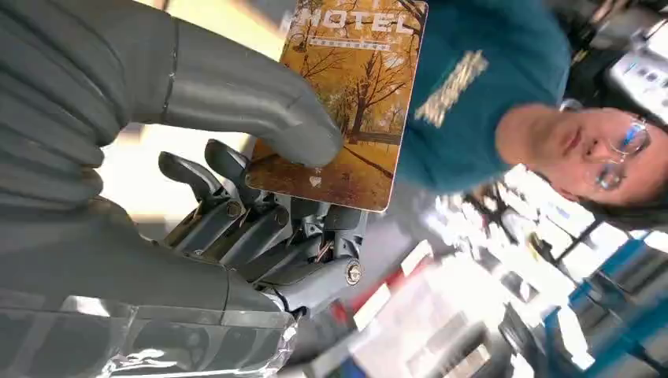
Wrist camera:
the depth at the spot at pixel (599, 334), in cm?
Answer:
339 centimetres
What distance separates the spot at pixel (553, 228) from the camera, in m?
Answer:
3.91 metres
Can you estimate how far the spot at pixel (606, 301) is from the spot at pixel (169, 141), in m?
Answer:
4.48 metres
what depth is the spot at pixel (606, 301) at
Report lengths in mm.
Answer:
3509 millimetres
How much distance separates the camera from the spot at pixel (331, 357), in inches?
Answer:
48 inches
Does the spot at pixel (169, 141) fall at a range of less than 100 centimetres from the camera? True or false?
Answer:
true
